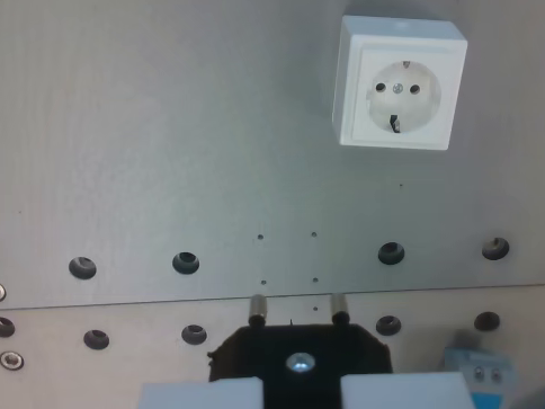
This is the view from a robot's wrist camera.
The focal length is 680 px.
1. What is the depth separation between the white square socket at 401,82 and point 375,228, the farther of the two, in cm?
About 8.4 cm.
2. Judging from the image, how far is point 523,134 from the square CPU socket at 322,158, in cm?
Square CPU socket not visible.
